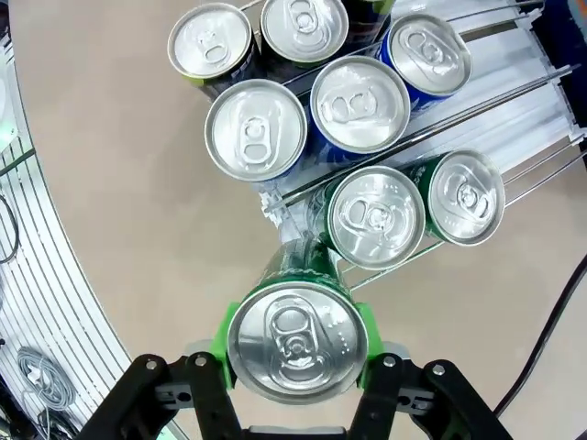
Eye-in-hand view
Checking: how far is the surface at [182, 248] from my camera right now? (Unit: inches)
12.3
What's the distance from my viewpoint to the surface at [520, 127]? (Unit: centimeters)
28.3
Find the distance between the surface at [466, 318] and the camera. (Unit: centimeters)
31.2
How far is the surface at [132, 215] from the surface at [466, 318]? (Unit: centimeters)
36.8
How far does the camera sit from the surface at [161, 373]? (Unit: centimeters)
9.5
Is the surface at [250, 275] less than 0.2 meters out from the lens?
No.
